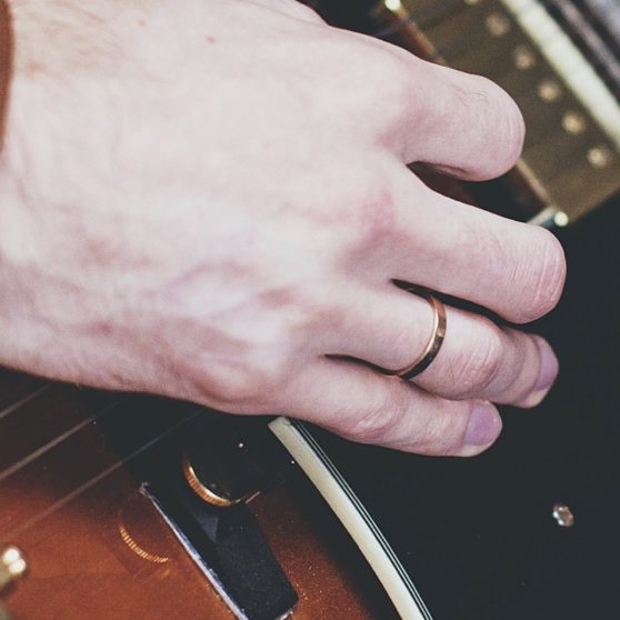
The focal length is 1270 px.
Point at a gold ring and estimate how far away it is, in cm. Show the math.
Location: (431, 341)
Edge pixels: (408, 380), (438, 299)
Apparent size = √((438 - 408)² + (380 - 299)²) = 86 px
Actual size ≈ 2.0 cm
Distance = focal length · actual size / apparent size = 1270 · 2.0 / 86 = 29.5 cm
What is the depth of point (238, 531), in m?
0.321
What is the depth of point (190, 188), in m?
0.266
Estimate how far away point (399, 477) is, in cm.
33.7
